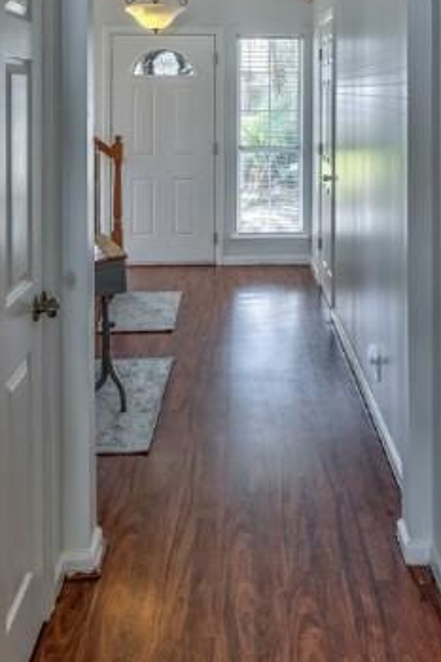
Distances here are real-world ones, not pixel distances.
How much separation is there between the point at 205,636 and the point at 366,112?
9.05 feet

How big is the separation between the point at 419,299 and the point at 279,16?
6.21 metres

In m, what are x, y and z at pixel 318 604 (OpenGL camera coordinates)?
(0.27, -0.76, -2.67)

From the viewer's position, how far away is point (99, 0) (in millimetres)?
8313

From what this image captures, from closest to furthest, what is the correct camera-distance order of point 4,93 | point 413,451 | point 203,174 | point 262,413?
1. point 4,93
2. point 413,451
3. point 262,413
4. point 203,174

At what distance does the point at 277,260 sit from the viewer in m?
8.71

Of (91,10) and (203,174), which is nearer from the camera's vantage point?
(91,10)

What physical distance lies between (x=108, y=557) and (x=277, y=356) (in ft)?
8.62

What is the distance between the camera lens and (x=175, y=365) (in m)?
5.26

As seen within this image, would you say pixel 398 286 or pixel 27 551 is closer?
pixel 27 551

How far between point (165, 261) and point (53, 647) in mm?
6441

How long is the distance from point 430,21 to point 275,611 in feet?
5.53

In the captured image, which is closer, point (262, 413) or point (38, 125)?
point (38, 125)

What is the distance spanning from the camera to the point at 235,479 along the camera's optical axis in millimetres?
3600

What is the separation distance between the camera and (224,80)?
27.7 ft

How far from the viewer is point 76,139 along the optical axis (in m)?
2.60

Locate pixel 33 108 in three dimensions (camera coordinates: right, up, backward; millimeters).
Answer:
(-453, 539, -2313)

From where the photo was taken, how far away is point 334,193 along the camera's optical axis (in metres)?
6.26

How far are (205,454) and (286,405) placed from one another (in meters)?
0.78

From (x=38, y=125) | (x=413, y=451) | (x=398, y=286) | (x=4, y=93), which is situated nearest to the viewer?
(x=4, y=93)

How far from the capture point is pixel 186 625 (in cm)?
257

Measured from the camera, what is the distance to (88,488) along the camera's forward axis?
9.14 ft

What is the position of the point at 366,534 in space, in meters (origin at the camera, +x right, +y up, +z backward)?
(0.48, -0.66, -3.12)
